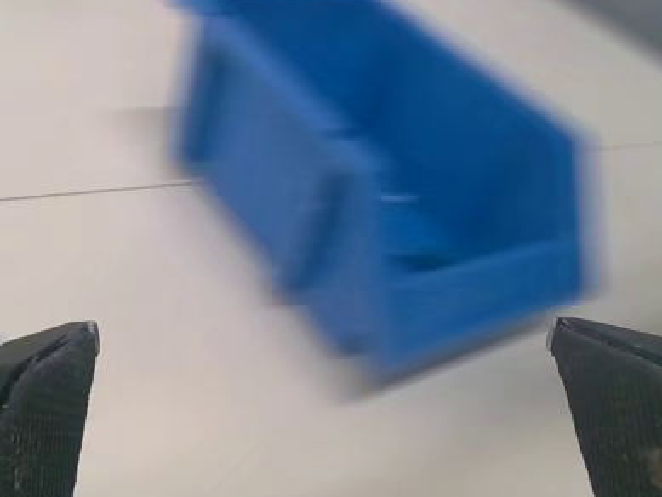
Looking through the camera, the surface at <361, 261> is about 221 mm away.
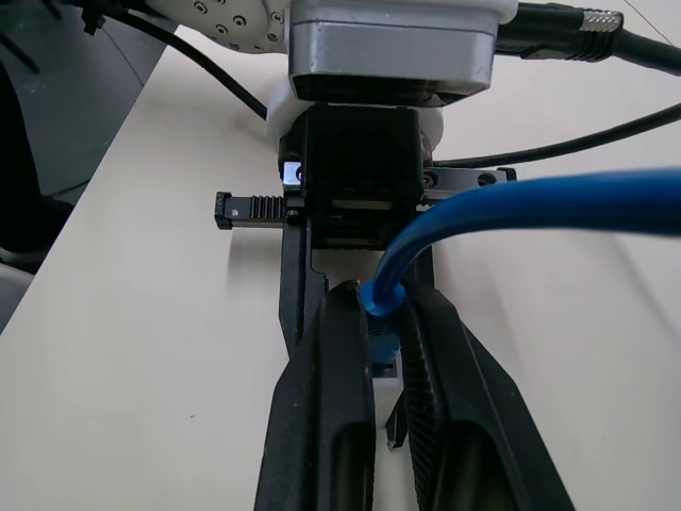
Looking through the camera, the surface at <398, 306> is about 84 mm away.
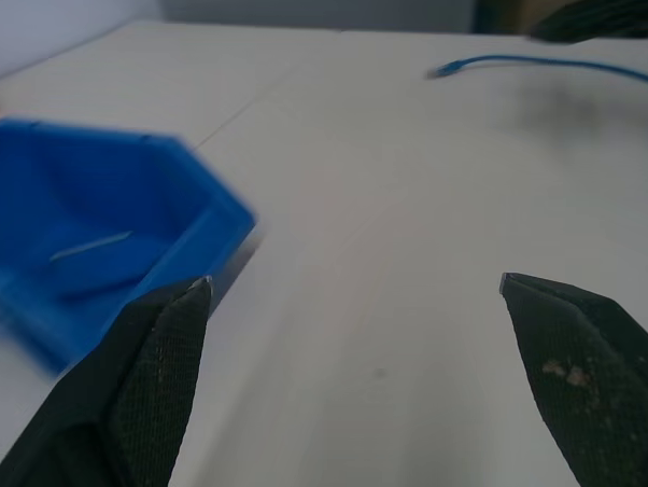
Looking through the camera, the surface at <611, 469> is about 64 mm away.
